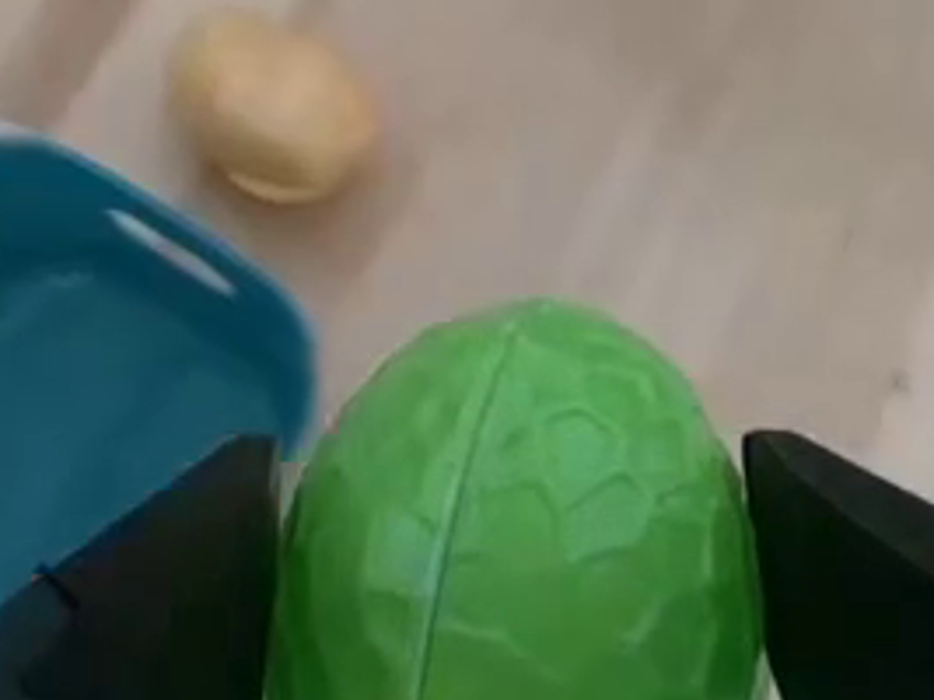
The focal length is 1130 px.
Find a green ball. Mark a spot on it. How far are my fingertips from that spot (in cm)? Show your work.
Where the fingertips would meet: pixel (508, 475), depth ≈ 10.9 cm
Green ball: pixel (515, 694), depth ≈ 8.0 cm
Forward = object depth - fingertip depth = 8.0 - 10.9 = -2.9 cm
Right of the fingertips ≈ -0.2 cm
Down from the fingertips ≈ 1.1 cm
Straight-line distance = √(forward² + right² + down²) = √((-2.9)² + (-0.2)² + 1.1²) = 3.1 cm
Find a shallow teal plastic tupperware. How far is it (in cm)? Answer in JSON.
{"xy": [82, 344], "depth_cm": 28.2}
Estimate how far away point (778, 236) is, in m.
0.306
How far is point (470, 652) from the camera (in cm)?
8.0
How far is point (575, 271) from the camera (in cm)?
30.0
